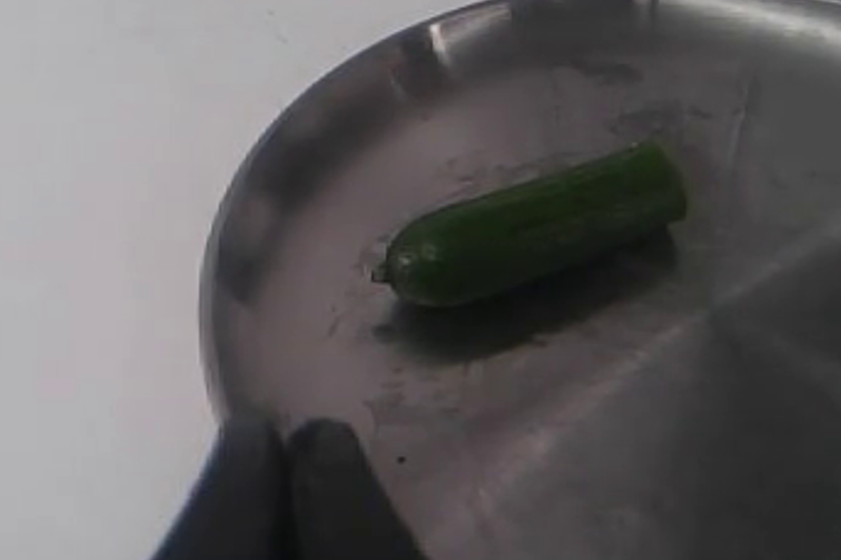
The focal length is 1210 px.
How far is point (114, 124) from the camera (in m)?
0.38
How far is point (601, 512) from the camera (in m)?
0.27
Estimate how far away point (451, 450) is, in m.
0.28
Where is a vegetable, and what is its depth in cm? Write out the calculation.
Pixel: (529, 222)
Edges: (381, 283), (681, 183)
Size in the image = sqrt((681 - 381)^2 + (283 - 183)^2) = 316 px
Actual size ≈ 8.6 cm
Distance = focal length * actual size / size in the image = 1210 * 8.6 / 316 = 32.9 cm
